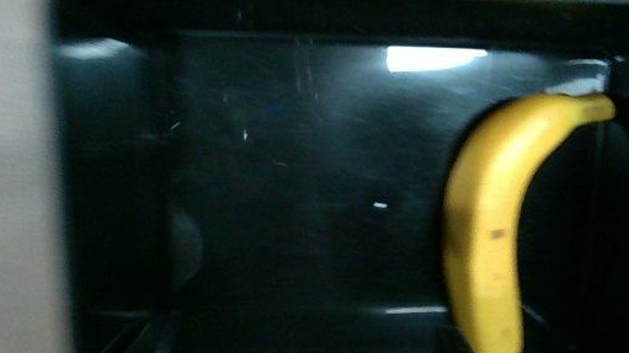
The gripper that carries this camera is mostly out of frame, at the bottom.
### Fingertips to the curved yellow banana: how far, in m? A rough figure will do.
roughly 0.17 meters

